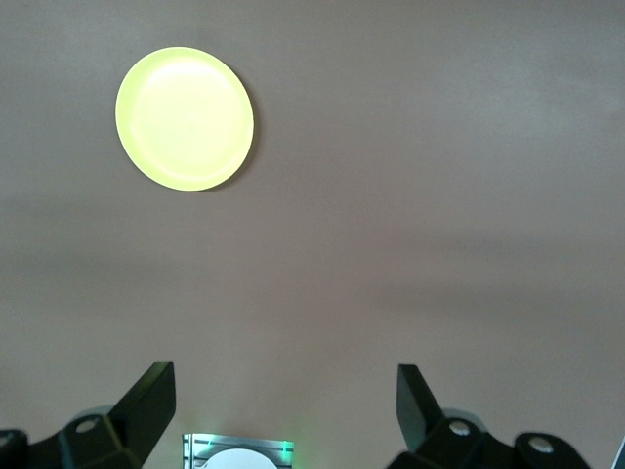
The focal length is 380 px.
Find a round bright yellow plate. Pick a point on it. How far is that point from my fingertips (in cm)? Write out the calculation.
Where the fingertips would meet: pixel (290, 373), depth ≈ 16.4 cm
Round bright yellow plate: pixel (183, 107), depth ≈ 50.9 cm
Ahead = object depth − fingertip depth = 50.9 − 16.4 = 34.5 cm
Right of the fingertips ≈ -16.8 cm
Down from the fingertips ≈ -23.3 cm
Distance = √(ahead² + right² + down²) = √(34.5² + (-16.8)² + (-23.3)²) = 44.9 cm
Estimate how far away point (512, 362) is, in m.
0.609
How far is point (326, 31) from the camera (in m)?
0.484
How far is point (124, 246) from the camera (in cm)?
56.6
